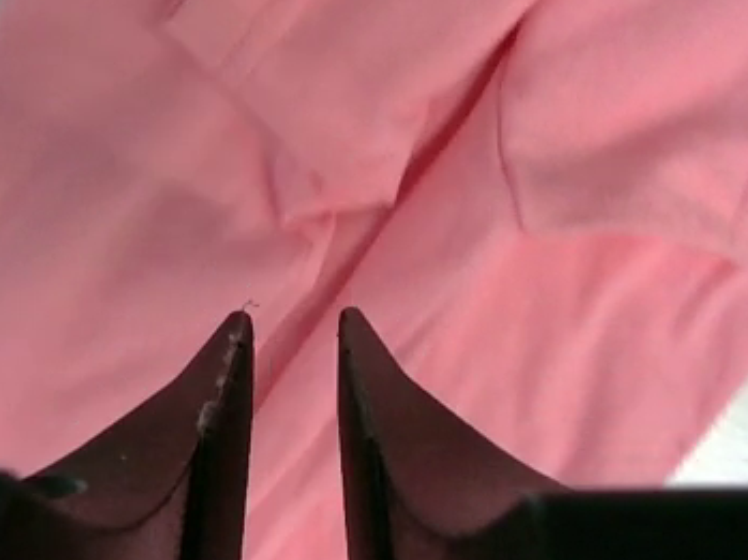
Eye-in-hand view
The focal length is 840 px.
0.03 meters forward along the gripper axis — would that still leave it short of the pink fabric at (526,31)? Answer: yes
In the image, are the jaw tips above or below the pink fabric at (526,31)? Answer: In the image, the jaw tips are below the pink fabric at (526,31).
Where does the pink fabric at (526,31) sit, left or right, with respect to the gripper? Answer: Right for the pink fabric at (526,31).
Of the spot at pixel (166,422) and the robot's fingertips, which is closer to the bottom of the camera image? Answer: The spot at pixel (166,422) is nearer the bottom of the camera image than the robot's fingertips.
